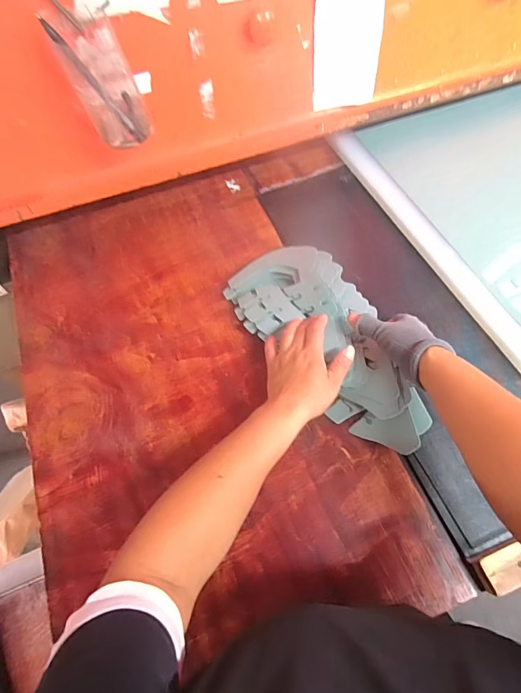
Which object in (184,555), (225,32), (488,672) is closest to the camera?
(488,672)

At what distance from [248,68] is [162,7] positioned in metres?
0.123

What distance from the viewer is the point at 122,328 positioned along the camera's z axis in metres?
0.549

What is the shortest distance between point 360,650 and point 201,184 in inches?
25.99

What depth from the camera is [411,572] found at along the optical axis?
40.0 centimetres

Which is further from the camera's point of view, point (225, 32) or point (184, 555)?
point (225, 32)

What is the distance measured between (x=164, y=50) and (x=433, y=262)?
0.437m

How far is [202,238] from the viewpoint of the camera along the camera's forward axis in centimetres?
62.2

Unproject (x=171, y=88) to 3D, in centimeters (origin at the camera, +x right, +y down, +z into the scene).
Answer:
(-11.4, -33.0, 49.3)

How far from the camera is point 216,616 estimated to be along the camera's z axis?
1.280 ft

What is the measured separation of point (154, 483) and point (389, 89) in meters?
0.655

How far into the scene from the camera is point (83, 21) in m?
0.408

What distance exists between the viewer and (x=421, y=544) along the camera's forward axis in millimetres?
412

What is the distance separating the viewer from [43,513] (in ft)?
1.442

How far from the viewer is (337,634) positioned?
24.9cm

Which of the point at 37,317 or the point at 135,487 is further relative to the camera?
the point at 37,317

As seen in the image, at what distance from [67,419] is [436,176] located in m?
0.718

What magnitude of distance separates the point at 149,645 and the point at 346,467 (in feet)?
0.886

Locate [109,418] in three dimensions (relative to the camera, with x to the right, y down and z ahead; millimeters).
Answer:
(-193, 92, 490)

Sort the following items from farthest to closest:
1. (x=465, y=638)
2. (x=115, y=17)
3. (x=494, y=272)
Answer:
1. (x=494, y=272)
2. (x=115, y=17)
3. (x=465, y=638)

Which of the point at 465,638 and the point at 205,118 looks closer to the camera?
the point at 465,638

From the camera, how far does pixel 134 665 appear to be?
233mm

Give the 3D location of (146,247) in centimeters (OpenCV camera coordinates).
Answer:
(-18.3, -15.9, 61.9)
